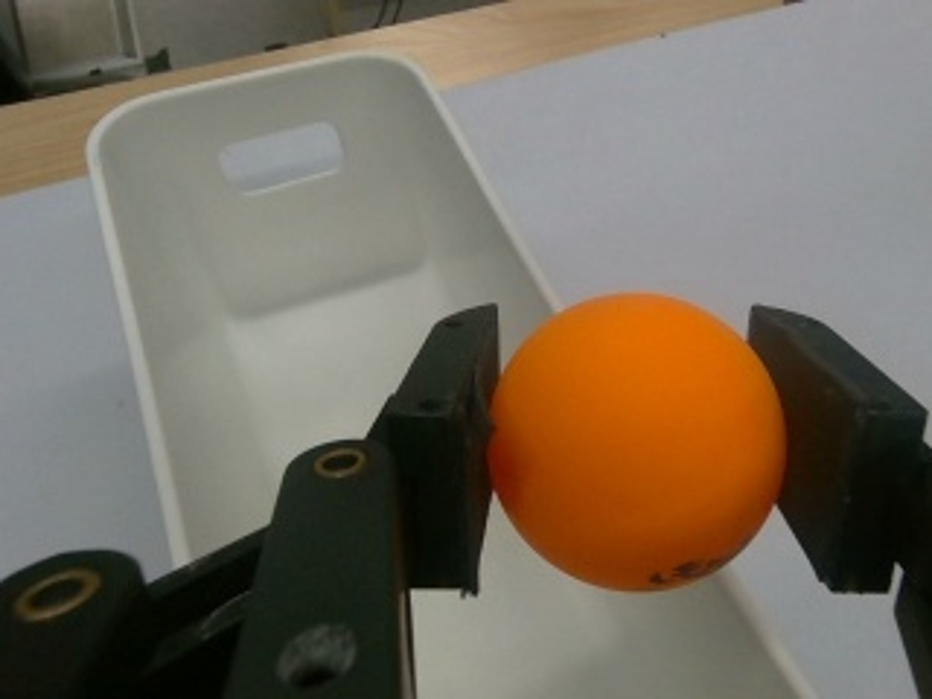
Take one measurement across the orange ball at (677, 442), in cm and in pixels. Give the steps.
Real span: about 4.1 cm
Edges: (490, 442), (784, 442)
Span in pixels = 784 - 490 = 294 px
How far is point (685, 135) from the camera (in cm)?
35.0
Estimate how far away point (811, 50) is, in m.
0.399
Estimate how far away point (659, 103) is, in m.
0.363
